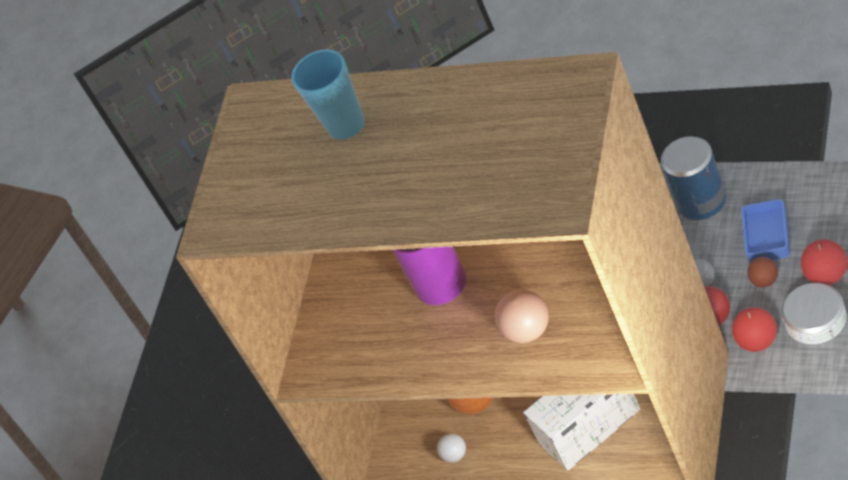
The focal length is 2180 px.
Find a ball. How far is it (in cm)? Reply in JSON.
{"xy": [521, 316], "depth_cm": 268.8}
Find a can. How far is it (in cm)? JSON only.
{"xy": [813, 313], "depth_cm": 297.2}
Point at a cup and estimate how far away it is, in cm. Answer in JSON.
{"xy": [329, 92], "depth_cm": 254.3}
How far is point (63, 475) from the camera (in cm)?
448.8
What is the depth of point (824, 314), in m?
2.966
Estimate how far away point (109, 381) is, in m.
4.608
